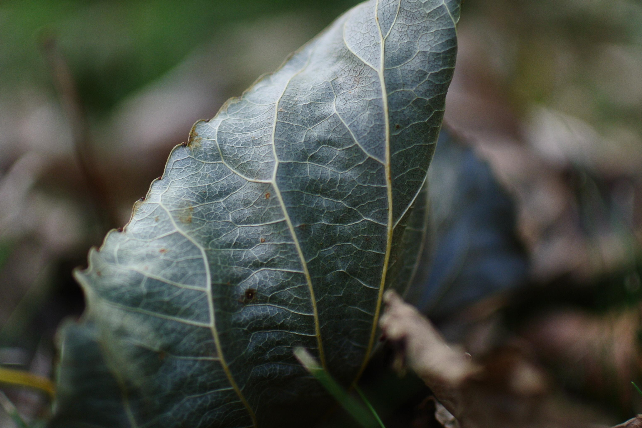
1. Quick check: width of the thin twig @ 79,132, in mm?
4 millimetres
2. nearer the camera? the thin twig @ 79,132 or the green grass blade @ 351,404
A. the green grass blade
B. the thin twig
A.
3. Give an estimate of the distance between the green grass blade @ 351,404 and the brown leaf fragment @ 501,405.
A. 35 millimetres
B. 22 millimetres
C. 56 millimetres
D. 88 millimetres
B.
